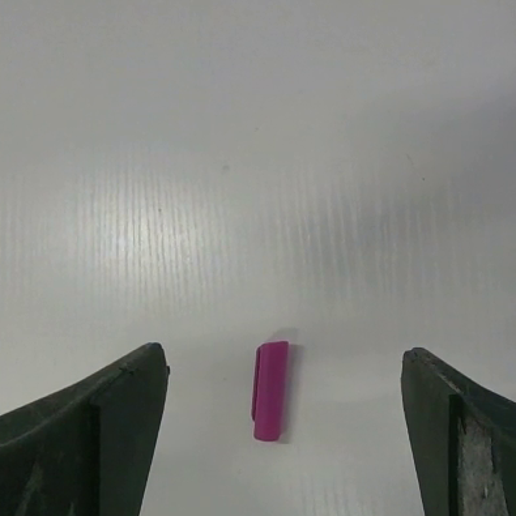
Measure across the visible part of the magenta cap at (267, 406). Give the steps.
Real size ≈ 4.1 cm
Edge pixels: (265, 441), (272, 343)
Size in the image = √((272 − 265)² + (441 − 343)²) = 98 px
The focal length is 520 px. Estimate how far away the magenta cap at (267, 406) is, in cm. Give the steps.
Distance from the camera = focal length × real size ÷ size in the image = 520 × 4.1 ÷ 98 = 21.8 cm
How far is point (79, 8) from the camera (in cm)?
26.4
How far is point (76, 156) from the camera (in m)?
0.258
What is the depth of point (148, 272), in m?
0.243
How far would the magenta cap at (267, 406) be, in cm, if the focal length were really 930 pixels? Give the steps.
Distance from the camera = focal length × real size ÷ size in the image = 930 × 4.1 ÷ 98 = 38.9 cm
